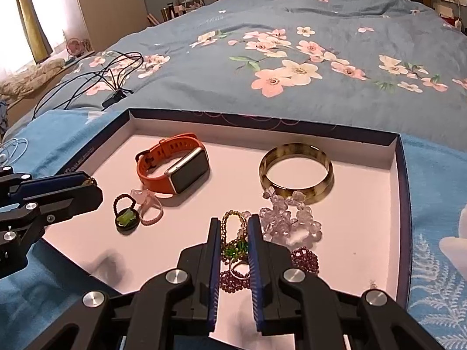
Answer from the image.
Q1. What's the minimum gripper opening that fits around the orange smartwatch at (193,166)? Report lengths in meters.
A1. Maybe 0.063 m.

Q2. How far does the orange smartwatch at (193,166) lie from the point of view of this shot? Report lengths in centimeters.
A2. Close to 22.7 cm.

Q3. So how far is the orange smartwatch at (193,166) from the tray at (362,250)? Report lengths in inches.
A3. 5.9 in or so.

